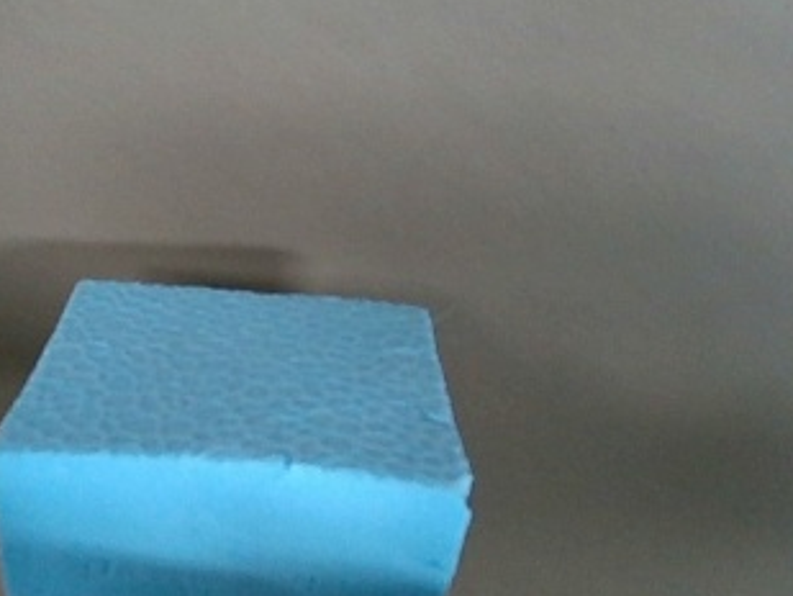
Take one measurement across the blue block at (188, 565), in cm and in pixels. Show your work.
True span ~ 5.2 cm
Edge pixels: (1, 555), (449, 580)
Span in the image = sqrt((449 - 1)**2 + (580 - 555)**2) = 449 px
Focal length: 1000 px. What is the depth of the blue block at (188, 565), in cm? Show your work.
Depth = focal length * true span / span in the image = 1000 * 5.2 / 449 = 11.6 cm
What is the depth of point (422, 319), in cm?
15.5
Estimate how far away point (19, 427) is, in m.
0.114
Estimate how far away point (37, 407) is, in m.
0.118
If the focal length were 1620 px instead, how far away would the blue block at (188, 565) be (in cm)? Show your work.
Depth = focal length * true span / span in the image = 1620 * 5.2 / 449 = 18.8 cm
